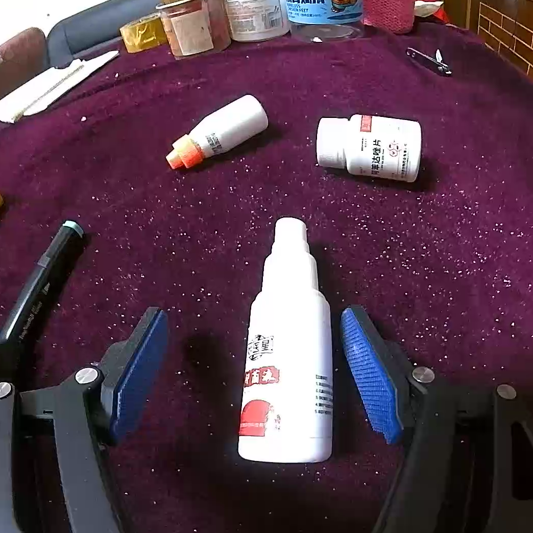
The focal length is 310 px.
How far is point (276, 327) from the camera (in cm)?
10.0
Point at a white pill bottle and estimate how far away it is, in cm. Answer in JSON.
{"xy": [371, 148], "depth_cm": 14.7}
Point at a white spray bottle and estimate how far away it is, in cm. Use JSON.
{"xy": [290, 347], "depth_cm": 9.4}
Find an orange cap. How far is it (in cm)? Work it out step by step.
Position in the image: (187, 151)
Endpoints: (170, 165), (197, 145)
Span in pixels = sqrt((197 - 170)**2 + (165 - 145)**2) = 34 px
Physical span ~ 2.2 cm
Depth = focal length * physical span / span in pixels = 310 * 2.2 / 34 = 20.1 cm
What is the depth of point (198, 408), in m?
0.11
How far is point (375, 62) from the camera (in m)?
0.27
